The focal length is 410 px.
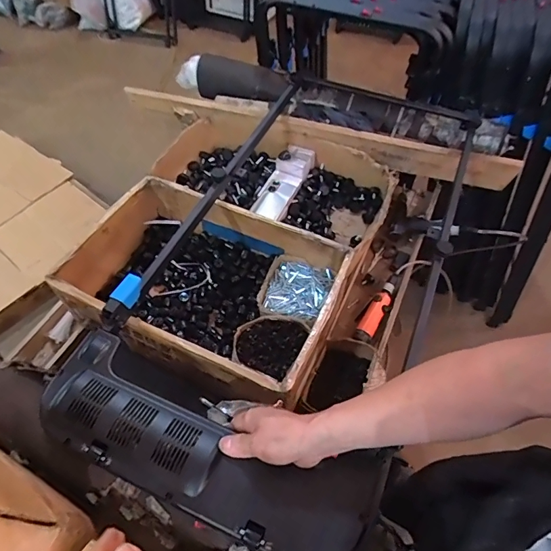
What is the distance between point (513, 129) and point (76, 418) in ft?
3.938

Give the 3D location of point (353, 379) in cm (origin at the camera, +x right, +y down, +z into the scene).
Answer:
(16.2, 21.7, 85.0)

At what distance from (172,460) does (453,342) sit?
4.742 ft

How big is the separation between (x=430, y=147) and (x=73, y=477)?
3.337 feet

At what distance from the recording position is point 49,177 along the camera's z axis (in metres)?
2.062

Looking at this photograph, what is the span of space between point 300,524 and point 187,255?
65.3 centimetres

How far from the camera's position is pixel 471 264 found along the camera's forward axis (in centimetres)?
151.3

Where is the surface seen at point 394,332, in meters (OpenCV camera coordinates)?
(0.470, 0.226, 1.611)

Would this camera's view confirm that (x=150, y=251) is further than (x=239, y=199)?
No

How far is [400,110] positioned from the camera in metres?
1.108

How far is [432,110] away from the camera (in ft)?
3.441

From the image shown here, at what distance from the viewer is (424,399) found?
0.458 metres

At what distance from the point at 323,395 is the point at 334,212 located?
0.505 meters

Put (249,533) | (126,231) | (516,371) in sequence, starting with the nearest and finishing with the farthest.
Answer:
(516,371) → (249,533) → (126,231)

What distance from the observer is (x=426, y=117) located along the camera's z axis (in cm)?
109.3

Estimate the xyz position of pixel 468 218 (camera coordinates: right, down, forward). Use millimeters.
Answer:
(617, -181, 1305)

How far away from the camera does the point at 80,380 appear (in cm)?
59.9

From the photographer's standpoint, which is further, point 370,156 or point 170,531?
point 370,156

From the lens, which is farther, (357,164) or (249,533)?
(357,164)

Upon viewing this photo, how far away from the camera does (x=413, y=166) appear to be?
1123mm

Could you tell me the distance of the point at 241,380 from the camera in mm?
696

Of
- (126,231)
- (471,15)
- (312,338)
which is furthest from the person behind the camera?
(471,15)

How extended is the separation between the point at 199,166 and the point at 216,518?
952 mm
